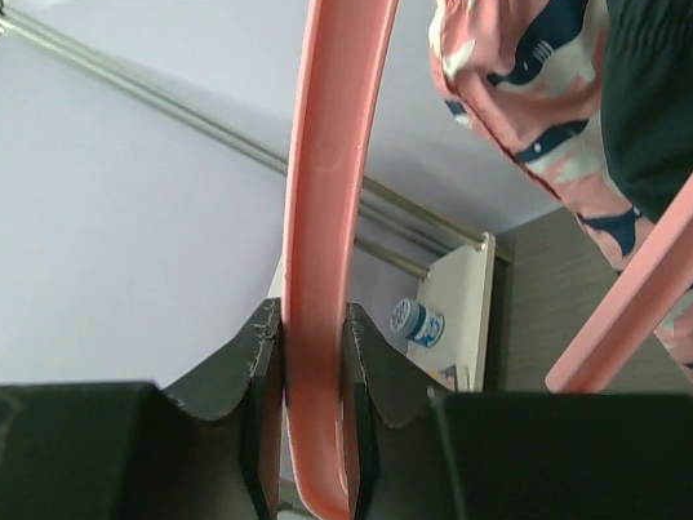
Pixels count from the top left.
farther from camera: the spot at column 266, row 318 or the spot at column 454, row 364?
The spot at column 454, row 364.

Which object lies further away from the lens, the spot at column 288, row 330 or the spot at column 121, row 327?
The spot at column 121, row 327.

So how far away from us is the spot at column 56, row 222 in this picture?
770 mm.

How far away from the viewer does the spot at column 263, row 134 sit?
919 mm.

